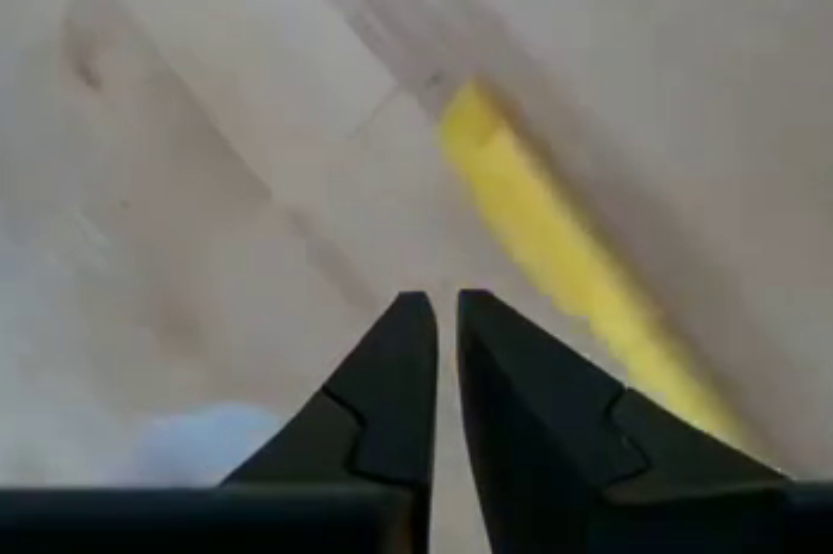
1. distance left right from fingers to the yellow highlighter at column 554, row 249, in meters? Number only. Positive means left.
-0.029
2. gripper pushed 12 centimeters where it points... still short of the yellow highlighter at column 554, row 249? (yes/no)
no
